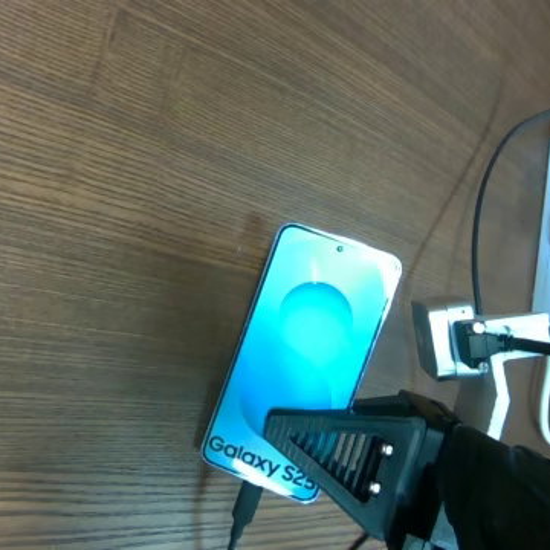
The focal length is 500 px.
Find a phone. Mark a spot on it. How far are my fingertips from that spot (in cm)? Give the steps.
Where the fingertips would meet: pixel (202, 451), depth ≈ 9.5 cm
Phone: pixel (323, 298), depth ≈ 27.9 cm
Ahead = object depth − fingertip depth = 27.9 − 9.5 = 18.4 cm
Right of the fingertips ≈ 6.6 cm
Down from the fingertips ≈ -2.1 cm
Straight-line distance = √(ahead² + right² + down²) = √(18.4² + 6.6² + (-2.1)²) = 19.7 cm
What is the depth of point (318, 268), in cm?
27.9
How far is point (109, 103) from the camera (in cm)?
23.1
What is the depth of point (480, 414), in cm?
24.3
